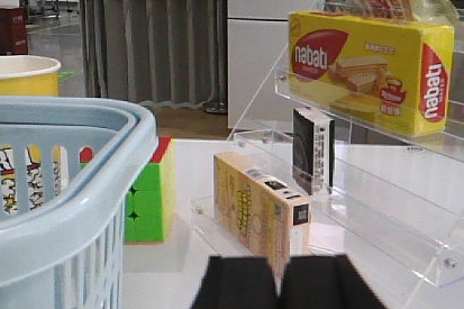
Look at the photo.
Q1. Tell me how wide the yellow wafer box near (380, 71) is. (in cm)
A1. 9.2 centimeters.

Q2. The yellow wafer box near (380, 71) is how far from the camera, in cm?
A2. 47.9 centimeters.

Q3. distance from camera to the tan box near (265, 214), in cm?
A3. 51.1 centimeters.

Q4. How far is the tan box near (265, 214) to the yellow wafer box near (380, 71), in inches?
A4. 6.5 inches.

